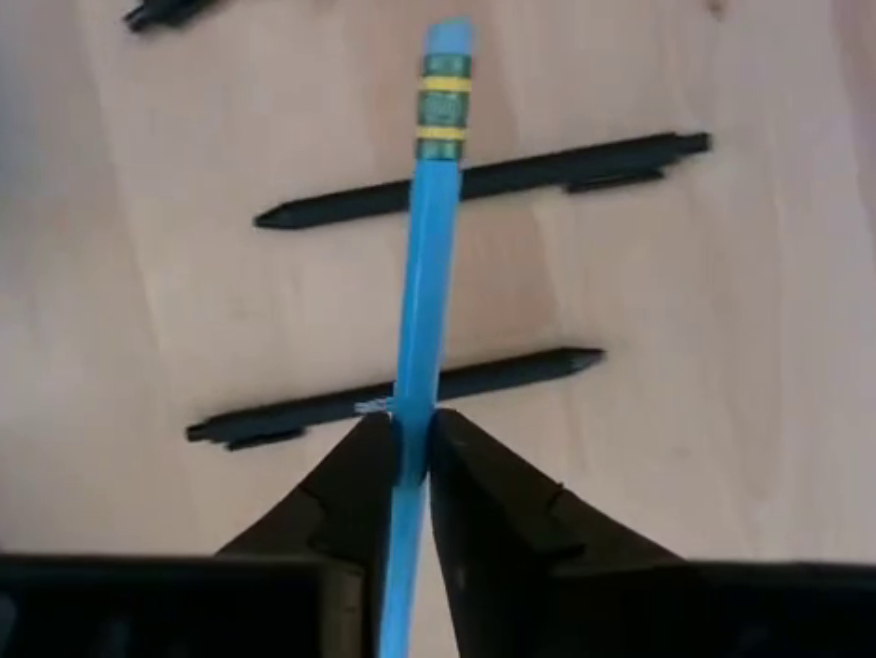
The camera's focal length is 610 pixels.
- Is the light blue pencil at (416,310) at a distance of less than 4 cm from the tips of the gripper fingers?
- yes
